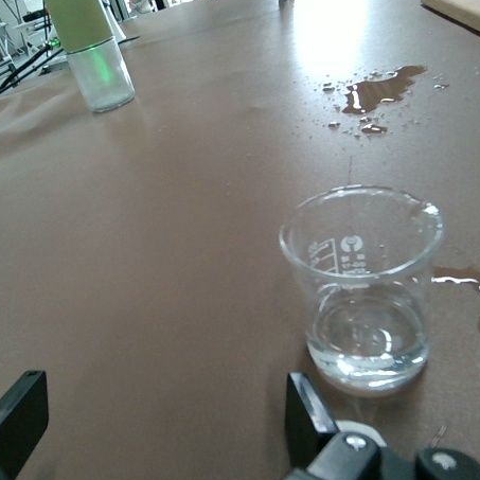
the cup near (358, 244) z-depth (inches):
8.3
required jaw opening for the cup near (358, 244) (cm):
5.4
